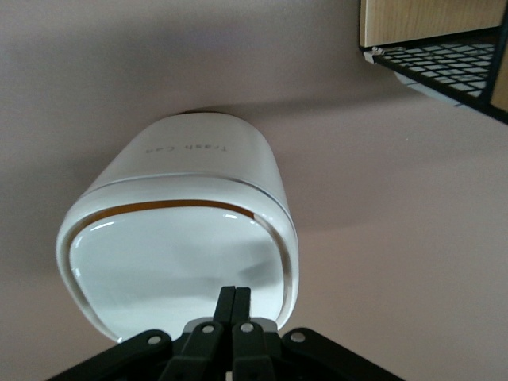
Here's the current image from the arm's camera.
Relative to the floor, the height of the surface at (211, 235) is 0.136 meters.
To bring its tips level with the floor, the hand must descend 0.150 meters.
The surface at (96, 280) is 0.136 meters above the floor.
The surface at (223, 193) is 0.132 meters above the floor.
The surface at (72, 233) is 0.134 meters above the floor.
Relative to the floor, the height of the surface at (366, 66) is 0.000 meters.
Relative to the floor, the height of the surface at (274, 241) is 0.135 meters.
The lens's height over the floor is 0.254 meters.
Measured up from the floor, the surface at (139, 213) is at 0.136 meters.
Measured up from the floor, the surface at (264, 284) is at 0.136 meters.
